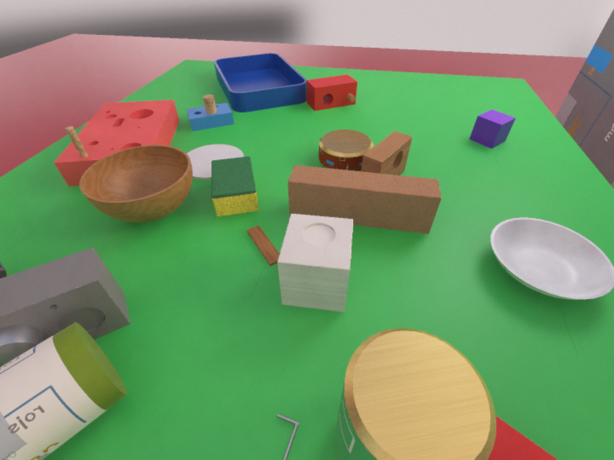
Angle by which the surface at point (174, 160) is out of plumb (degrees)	15
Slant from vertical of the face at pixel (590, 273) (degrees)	49
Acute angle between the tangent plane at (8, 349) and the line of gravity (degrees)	0
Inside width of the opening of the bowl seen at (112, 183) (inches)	5
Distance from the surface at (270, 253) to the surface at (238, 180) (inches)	5
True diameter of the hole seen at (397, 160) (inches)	1
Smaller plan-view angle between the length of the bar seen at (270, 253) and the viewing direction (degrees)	31
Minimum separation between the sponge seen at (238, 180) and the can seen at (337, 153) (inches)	4
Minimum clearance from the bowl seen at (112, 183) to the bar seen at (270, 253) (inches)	3
